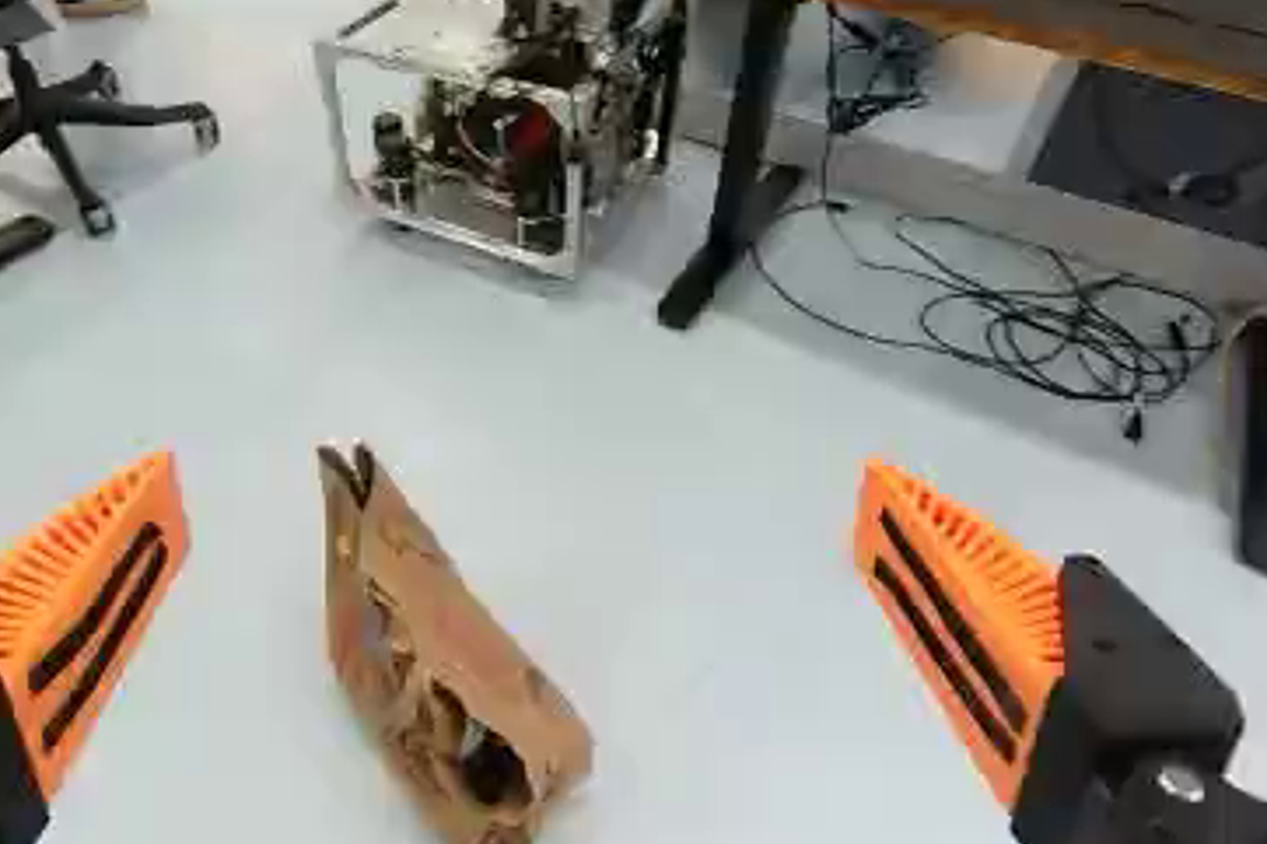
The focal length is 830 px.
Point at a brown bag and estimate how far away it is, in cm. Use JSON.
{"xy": [449, 670], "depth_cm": 71.6}
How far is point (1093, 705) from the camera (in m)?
0.11
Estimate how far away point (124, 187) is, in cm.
177.8
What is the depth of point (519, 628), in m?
1.06
